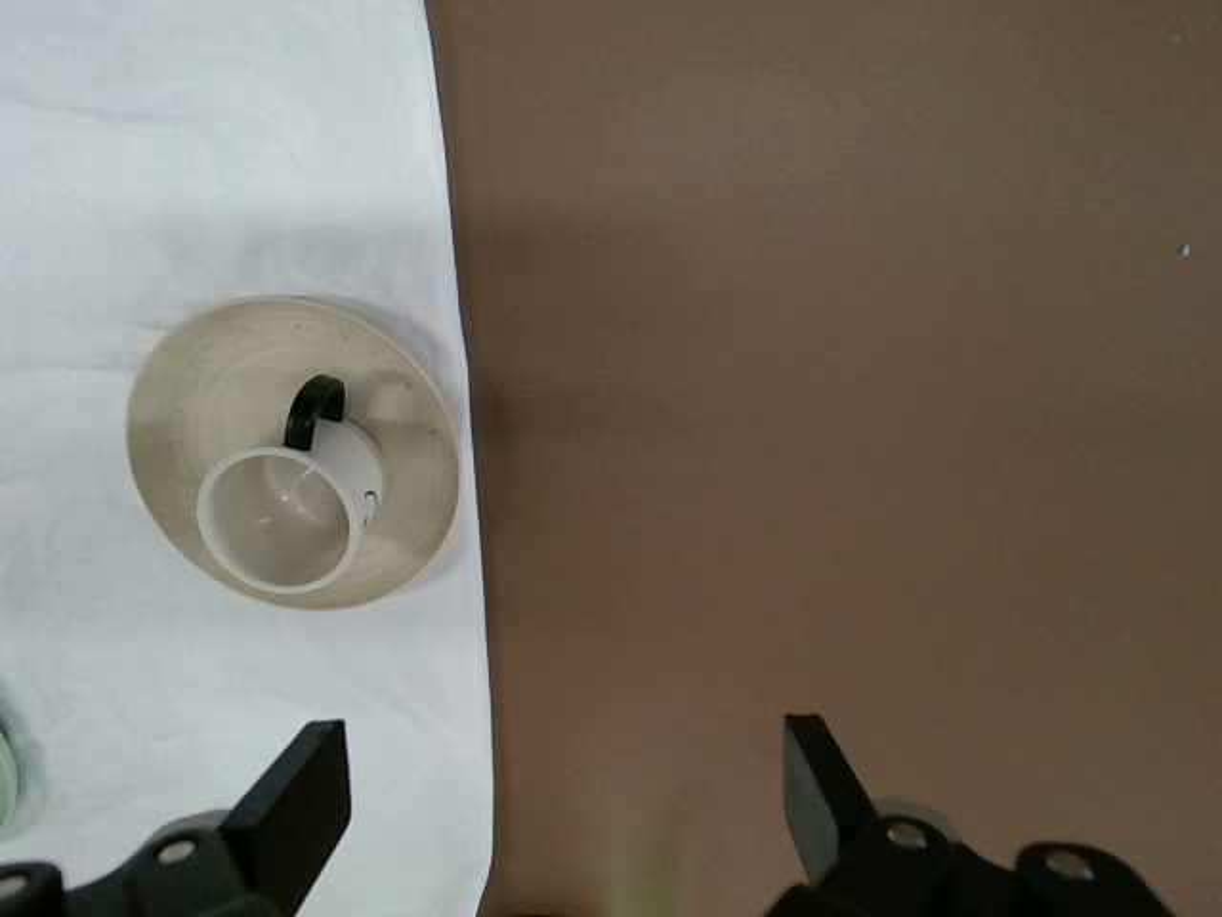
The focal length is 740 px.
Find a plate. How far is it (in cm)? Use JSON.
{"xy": [214, 371], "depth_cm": 49.7}
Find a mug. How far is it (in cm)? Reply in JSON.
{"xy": [283, 518], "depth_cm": 52.4}
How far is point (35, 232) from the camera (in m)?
0.47
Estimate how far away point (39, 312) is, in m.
0.49
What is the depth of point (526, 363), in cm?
50.7
